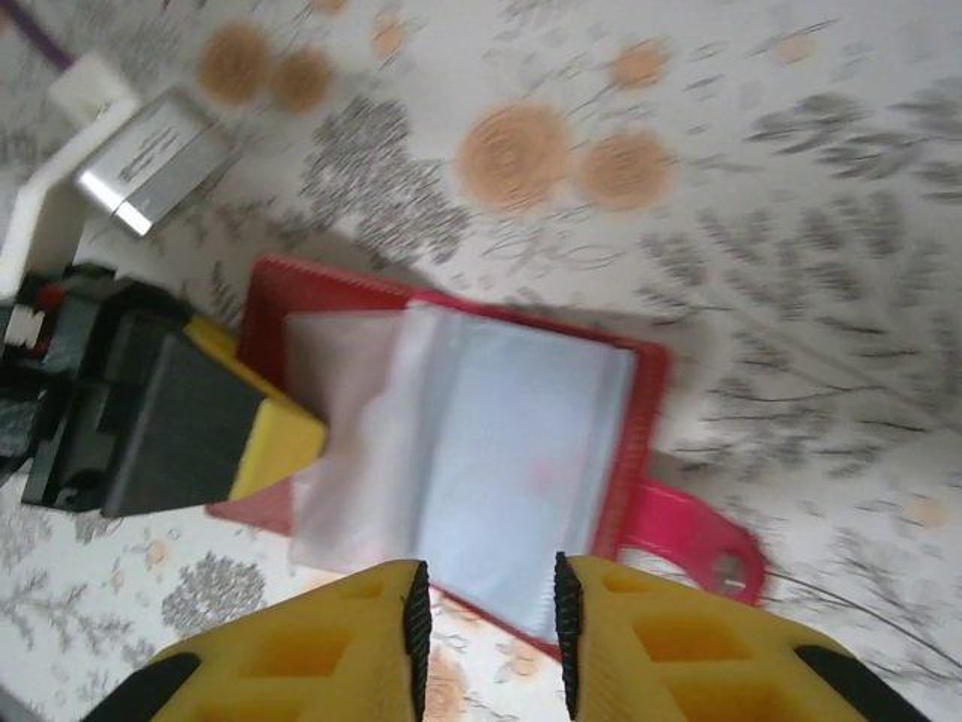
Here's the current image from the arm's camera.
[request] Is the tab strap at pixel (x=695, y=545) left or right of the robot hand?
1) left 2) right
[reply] 2)
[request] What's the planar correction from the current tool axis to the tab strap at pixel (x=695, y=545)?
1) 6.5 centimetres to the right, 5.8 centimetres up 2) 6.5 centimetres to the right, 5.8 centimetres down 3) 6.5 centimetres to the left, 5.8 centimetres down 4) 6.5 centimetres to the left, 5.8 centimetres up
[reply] 2)
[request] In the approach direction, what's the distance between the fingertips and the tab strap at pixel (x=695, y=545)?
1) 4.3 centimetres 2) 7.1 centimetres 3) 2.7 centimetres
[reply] 2)
